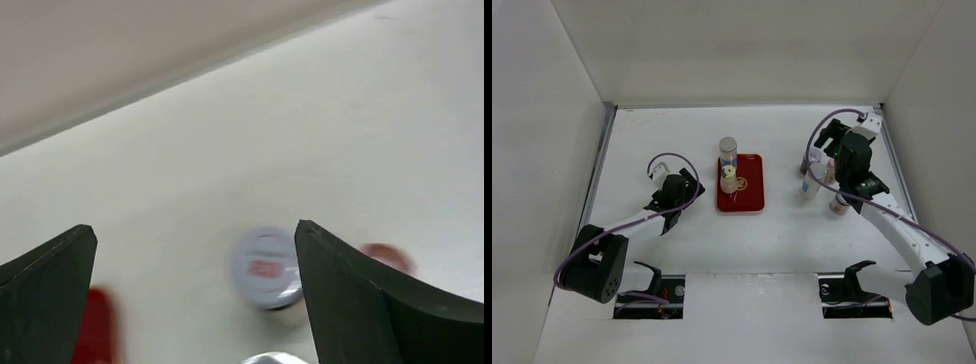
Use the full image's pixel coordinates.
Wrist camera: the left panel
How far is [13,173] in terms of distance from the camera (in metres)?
0.558

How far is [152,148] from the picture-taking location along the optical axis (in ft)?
1.679

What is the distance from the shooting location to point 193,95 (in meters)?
0.536

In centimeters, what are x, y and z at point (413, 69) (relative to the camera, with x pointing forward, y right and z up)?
(46.9, 19.0, 12.5)

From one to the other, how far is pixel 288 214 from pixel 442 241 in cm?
14.0

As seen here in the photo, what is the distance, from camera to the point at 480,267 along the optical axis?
358 millimetres

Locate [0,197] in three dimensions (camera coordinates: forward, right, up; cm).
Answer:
(54.3, -33.7, -2.2)

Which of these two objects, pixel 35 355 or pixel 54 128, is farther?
pixel 54 128

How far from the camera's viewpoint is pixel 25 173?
21.73 inches

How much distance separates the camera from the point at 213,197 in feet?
1.495

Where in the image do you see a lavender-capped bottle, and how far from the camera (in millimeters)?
(266, 267), 304 millimeters

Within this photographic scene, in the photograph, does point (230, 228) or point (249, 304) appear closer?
point (249, 304)

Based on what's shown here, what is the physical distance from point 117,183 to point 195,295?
181 mm

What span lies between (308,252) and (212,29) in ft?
1.516

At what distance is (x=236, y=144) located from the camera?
1.581 ft

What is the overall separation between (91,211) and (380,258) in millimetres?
351

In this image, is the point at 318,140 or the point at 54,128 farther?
the point at 54,128

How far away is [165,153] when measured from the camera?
50.2 centimetres
